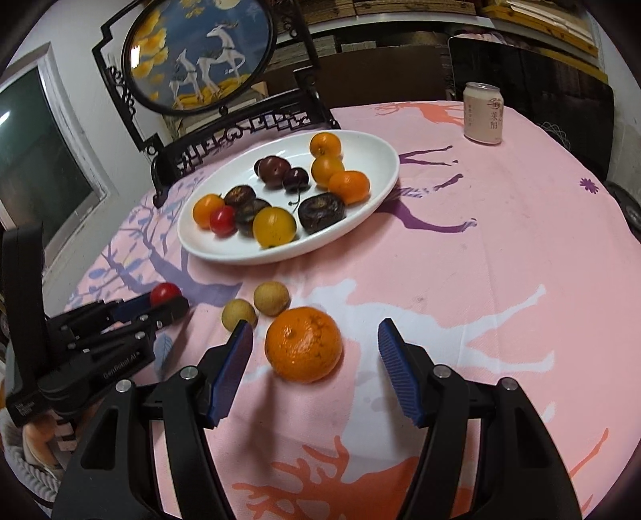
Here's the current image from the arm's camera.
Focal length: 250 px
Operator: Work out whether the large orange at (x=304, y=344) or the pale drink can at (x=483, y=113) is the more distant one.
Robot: The pale drink can, I'd say.
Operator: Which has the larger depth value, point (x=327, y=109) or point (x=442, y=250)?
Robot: Point (x=327, y=109) is the farther one.
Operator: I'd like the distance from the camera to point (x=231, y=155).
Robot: Close to 44.8cm.
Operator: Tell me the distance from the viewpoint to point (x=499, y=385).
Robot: Maybe 6.4cm.
